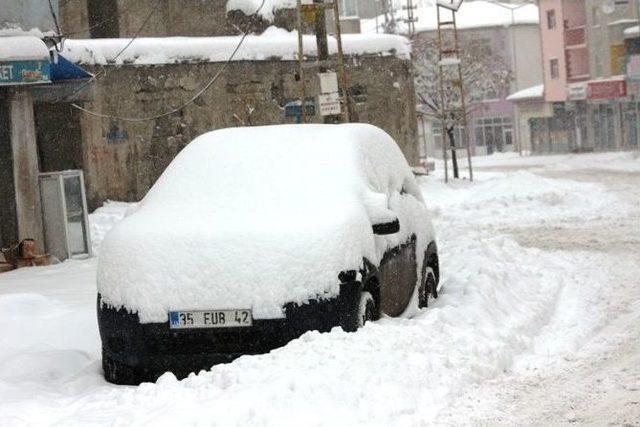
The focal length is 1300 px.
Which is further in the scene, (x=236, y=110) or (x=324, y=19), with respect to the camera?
(x=236, y=110)

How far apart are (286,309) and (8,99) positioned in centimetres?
1060

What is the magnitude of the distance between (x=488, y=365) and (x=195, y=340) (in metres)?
1.81

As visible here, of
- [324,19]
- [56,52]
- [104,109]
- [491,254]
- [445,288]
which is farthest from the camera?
[104,109]

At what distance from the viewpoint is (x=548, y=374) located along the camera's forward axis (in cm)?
784

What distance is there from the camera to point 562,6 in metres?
75.0

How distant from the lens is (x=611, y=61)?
68500 mm

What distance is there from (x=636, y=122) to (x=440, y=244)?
5234 centimetres

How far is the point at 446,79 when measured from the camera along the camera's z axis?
62.6 meters

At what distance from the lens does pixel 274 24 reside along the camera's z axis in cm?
3291

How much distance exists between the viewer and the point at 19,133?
17.6 meters

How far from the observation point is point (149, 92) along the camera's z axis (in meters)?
26.9

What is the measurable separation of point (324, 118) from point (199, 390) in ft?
48.9

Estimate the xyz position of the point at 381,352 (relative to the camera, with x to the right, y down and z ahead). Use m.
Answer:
(0.35, 0.79, 7.37)

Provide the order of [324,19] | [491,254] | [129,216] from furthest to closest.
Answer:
[324,19], [491,254], [129,216]

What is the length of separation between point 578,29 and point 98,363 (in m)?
68.5

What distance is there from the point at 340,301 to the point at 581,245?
9.50m

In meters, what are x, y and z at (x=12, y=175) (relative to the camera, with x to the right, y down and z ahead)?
(-4.15, -0.51, 17.53)

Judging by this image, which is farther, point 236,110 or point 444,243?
point 236,110

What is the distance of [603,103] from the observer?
6956cm

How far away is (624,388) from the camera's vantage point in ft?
23.5

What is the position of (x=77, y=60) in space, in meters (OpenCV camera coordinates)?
(-4.79, -3.02, 25.64)

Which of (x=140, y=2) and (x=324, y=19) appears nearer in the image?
(x=324, y=19)
